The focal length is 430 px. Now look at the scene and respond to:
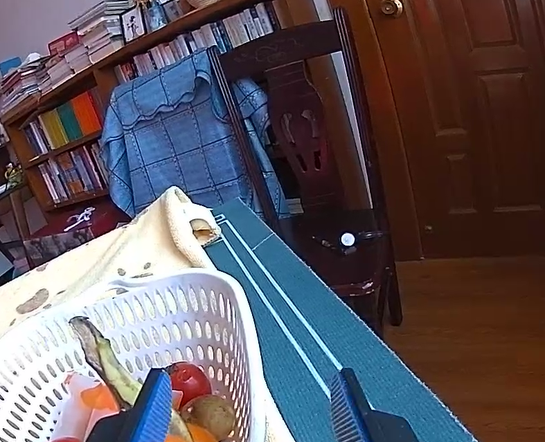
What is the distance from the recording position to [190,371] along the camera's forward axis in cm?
21.8

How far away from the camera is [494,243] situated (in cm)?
139.6

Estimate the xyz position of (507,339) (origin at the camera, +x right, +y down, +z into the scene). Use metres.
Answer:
(0.676, 0.314, 1.047)

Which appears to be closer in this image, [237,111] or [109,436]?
[109,436]

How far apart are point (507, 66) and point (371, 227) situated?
715mm

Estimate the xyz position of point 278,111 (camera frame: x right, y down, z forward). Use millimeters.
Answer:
(19, -304, 1158)

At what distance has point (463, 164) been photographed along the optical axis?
1.342 meters

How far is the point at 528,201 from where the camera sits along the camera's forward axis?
1278 millimetres

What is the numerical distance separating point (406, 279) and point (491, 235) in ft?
1.173

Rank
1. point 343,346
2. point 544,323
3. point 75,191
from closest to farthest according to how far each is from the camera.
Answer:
point 343,346 → point 544,323 → point 75,191

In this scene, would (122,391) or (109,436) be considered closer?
(109,436)

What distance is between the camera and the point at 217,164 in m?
1.272

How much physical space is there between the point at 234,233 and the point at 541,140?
120.3cm

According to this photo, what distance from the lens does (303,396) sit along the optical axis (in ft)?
0.740

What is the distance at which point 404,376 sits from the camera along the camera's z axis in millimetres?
216

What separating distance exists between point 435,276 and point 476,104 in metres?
0.610

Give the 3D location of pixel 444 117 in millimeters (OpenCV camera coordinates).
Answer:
(565, -353, 1304)

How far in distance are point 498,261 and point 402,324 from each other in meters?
0.468

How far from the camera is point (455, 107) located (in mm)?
1274

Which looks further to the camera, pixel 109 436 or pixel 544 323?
pixel 544 323

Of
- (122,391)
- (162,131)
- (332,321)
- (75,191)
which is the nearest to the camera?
(122,391)

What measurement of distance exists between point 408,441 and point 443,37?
1376 millimetres

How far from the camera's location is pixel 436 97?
4.219ft
